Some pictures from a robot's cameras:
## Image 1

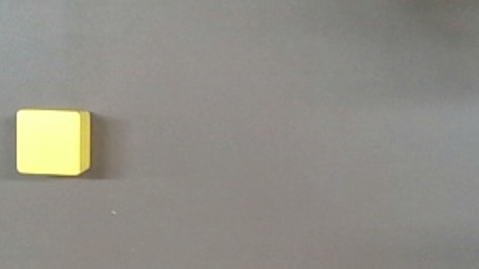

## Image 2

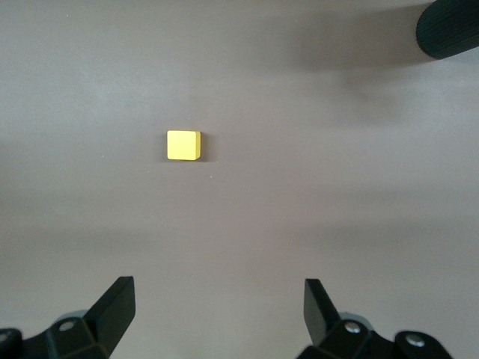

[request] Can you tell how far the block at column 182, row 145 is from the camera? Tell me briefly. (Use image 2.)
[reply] Approximately 19.5 in.
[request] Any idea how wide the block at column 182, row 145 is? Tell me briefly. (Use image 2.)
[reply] 2.4 in
